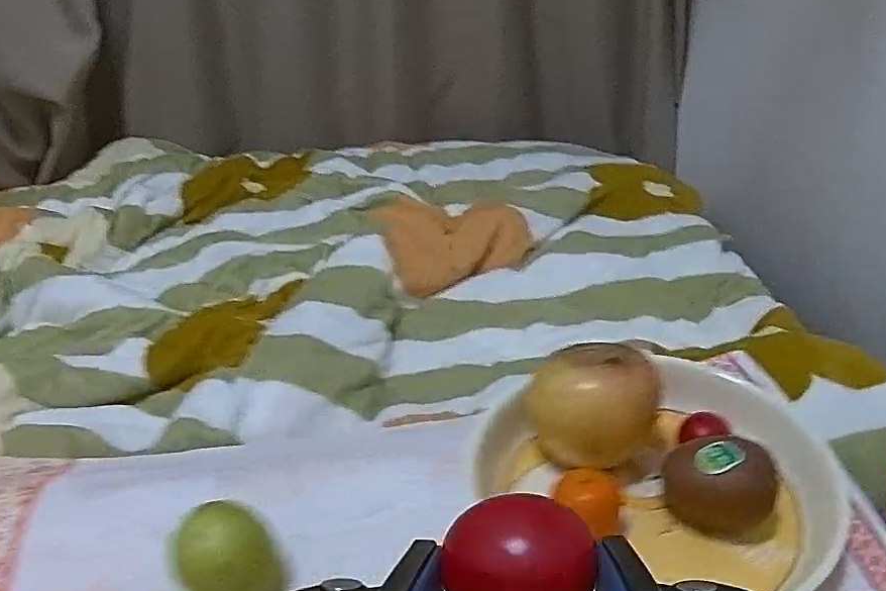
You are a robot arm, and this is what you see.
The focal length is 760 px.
Which way would a fan aimed from the small red fruit at (518, 565) at the kiwi push the air, right or left as seen by the camera?

right

To keep the small red fruit at (518, 565) from colliding with the kiwi, which sideways direction in the image should it not be moved, right or left?

right

Which half of the frame is the better place to drop a tool that must not touch the part of the white bowl at (815, 492), right or left?

left

Would the kiwi need a longer hook than the small red fruit at (518, 565) to pull it in to the camera?

yes

